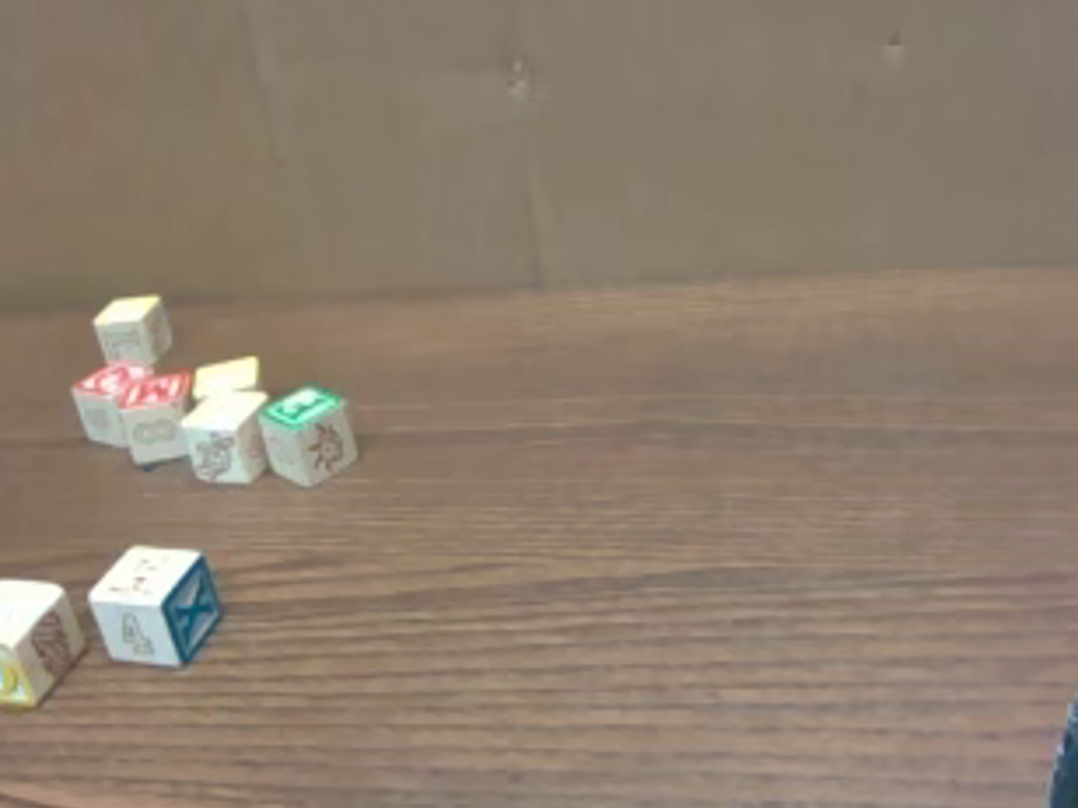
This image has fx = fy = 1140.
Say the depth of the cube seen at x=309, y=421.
It's roughly 19.3 inches from the lens.
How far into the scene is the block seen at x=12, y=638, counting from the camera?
Roughly 15.2 inches.
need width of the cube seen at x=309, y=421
Somewhere near 1.5 inches.
